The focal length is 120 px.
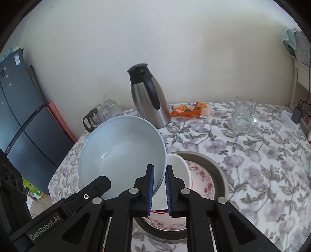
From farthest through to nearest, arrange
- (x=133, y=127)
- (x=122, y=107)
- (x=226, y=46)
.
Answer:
(x=122, y=107)
(x=226, y=46)
(x=133, y=127)

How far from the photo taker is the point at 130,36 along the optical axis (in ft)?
1.436

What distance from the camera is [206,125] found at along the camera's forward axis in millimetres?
414

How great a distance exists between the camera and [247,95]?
1.518 feet

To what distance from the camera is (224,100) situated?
537 mm

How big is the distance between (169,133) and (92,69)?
68.1 cm

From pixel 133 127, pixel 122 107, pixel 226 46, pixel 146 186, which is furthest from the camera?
pixel 122 107

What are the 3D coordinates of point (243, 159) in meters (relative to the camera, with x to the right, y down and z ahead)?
(0.254, 0.068, 0.284)

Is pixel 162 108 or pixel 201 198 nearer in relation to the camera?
pixel 201 198

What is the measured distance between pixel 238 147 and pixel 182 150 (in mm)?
192

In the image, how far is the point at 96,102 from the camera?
830 millimetres

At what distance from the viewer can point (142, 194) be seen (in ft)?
0.254

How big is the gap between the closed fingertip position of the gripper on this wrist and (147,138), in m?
0.041

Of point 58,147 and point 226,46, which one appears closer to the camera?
point 226,46

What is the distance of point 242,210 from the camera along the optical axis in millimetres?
190

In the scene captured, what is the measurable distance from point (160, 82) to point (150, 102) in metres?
0.226

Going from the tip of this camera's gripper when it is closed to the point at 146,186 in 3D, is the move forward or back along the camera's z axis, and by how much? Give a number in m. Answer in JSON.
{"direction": "back", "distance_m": 0.044}

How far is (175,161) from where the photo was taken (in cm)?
22.2

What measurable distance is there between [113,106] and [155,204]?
64.3 cm

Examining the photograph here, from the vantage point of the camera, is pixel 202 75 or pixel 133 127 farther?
pixel 202 75

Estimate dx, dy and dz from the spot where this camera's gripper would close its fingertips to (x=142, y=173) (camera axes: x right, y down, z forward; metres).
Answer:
(-0.020, 0.009, 0.012)

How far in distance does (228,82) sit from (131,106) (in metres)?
0.601

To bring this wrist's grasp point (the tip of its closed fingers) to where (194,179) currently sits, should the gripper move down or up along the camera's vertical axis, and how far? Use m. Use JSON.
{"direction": "down", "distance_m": 0.068}

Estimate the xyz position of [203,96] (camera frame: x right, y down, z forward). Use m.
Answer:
(0.239, -0.210, 0.566)

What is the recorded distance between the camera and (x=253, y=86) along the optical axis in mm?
415

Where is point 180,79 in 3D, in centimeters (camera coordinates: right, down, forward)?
(11.2, -28.7, 54.5)

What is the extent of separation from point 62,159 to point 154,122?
1.438m
